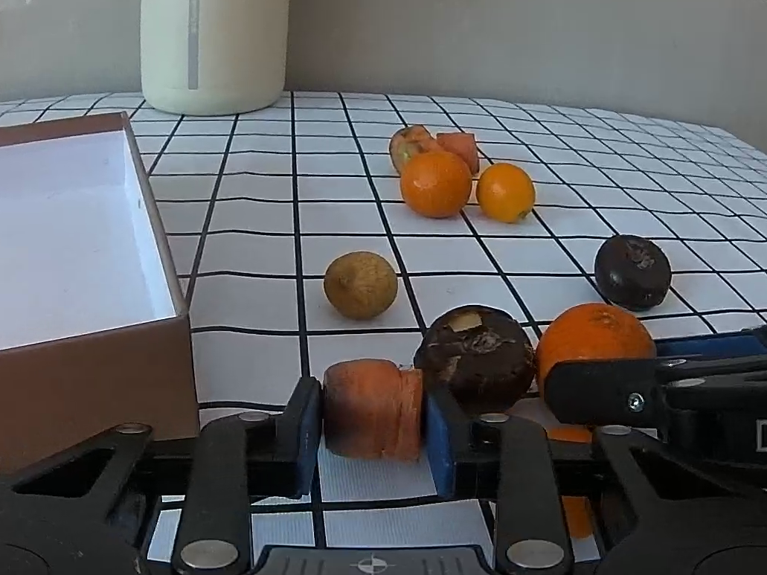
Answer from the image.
Swinging the camera to the right, is the brown box near (2, 379) lost from view earlier or later than the middle of the current shot?
=> earlier
Does reaching the tan longan-like fruit near (361, 284) with the camera take a longer move than reaching the carrot chunk?
=> yes
With one ping from a sonar on the camera, would it pick up the echo off the tan longan-like fruit near (361, 284) before the one off the carrot chunk?
=> no
